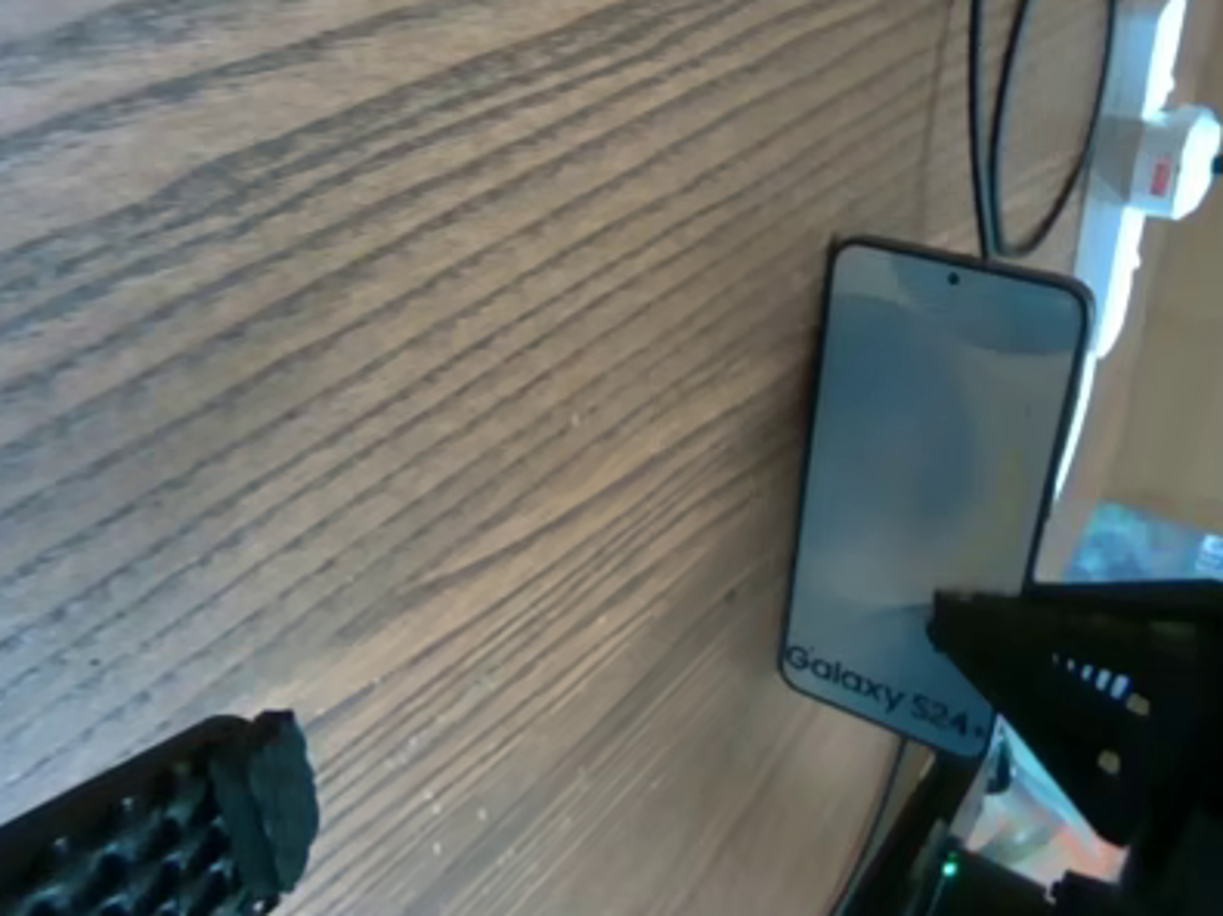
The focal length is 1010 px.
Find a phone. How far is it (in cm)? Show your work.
Position in the image: (952, 338)
Opposite edges: (807, 473), (1040, 522)
Size in pixels = √((1040 − 807)² + (522 − 473)²) = 238 px
Physical size ≈ 7.1 cm
Depth = focal length × physical size ÷ size in pixels = 1010 × 7.1 ÷ 238 = 30.1 cm
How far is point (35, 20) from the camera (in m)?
0.10
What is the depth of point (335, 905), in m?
0.18
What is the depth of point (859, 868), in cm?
52.3
